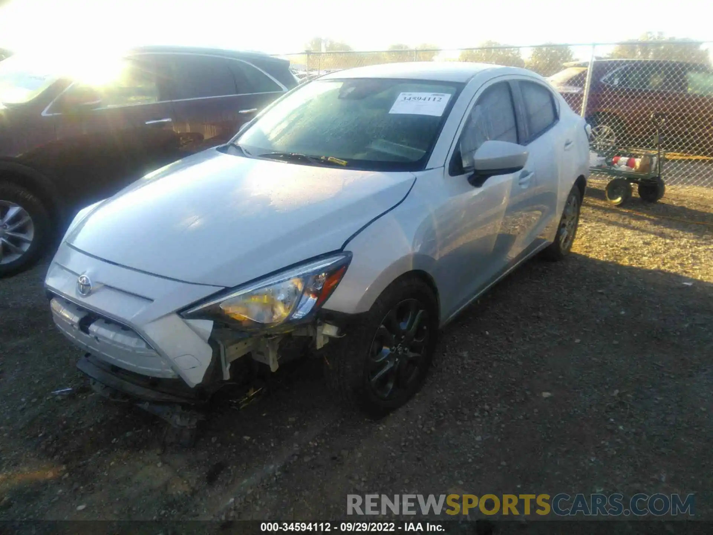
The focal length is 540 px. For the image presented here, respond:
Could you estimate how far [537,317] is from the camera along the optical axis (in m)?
3.91

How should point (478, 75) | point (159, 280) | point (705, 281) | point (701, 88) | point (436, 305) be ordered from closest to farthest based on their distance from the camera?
point (159, 280), point (436, 305), point (478, 75), point (705, 281), point (701, 88)

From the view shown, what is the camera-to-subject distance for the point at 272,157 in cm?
322

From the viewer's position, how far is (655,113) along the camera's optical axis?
382 inches

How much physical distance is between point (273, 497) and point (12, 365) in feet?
6.61

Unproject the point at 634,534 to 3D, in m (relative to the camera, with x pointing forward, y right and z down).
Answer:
(2.19, 1.13, 1.08)

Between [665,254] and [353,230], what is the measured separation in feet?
13.5

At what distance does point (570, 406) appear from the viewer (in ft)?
9.61

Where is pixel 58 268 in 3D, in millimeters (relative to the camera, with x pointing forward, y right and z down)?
(2535, -1397, 3)

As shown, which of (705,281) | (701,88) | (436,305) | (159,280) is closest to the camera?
(159,280)

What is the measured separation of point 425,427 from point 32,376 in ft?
7.52

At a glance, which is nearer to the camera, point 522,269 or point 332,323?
point 332,323

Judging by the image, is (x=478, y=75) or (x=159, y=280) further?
(x=478, y=75)

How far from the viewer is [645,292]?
170 inches

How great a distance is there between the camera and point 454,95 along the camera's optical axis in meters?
3.19

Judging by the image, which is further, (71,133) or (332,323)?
(71,133)

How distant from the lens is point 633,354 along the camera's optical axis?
3.43 m

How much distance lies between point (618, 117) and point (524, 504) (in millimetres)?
9935

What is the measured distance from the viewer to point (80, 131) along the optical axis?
4734 millimetres

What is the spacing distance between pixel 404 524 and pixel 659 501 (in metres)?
1.11

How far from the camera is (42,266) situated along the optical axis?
4.72 metres

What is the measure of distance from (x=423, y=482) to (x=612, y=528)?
78cm

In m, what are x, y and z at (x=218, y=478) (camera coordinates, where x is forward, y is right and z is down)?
(2.43, -0.62, 0.95)
